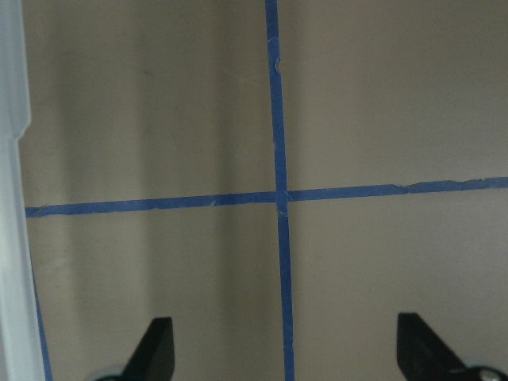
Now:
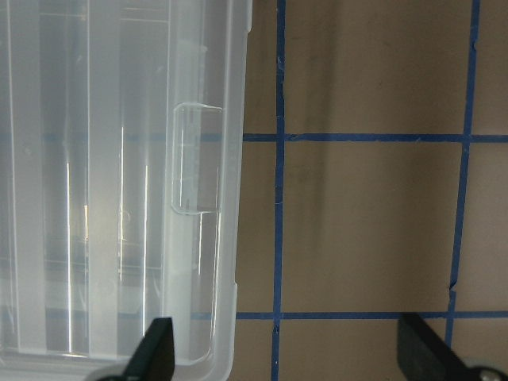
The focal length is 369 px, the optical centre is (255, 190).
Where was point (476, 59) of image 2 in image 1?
[282, 86]
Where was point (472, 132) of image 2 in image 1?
[289, 188]
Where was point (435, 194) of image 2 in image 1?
[248, 275]
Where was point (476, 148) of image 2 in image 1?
[297, 208]
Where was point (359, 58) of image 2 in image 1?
[111, 95]
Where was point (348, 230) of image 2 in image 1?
[134, 330]
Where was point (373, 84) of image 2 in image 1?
[137, 131]
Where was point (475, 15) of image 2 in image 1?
[273, 22]
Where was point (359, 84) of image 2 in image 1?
[117, 132]
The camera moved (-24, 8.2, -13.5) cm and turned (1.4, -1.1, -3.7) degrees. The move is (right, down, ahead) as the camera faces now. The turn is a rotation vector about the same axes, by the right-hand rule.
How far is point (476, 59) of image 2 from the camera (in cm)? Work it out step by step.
Match in image 1: (282, 86)
Lens distortion: small
Without the rotation = (282, 86) rotated by (-1.4, 1.1, 3.7) degrees = (295, 98)
Shift in x = 295 - 476 = -181 px
Pixels from centre = 295 - 255 = 40 px
Depth = (focal length × move right - pixels from centre × move ahead) / shift = (369 × (-24) - 40 × (-13.5)) / (-181) = (-8856 - (-540)) / (-181) = -8316 / (-181) = 45.9 cm
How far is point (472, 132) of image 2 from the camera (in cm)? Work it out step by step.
Match in image 1: (289, 188)
Lens distortion: small
Without the rotation = (289, 188) rotated by (-1.4, 1.1, 3.7) degrees = (296, 199)
Shift in x = 296 - 472 = -176 px
Pixels from centre = 296 - 255 = 41 px
Depth = (focal length × move right - pixels from centre × move ahead) / shift = (369 × (-24) - 41 × (-13.5)) / (-176) = (-8856 - (-553.5)) / (-176) = -8302.5 / (-176) = 47.2 cm
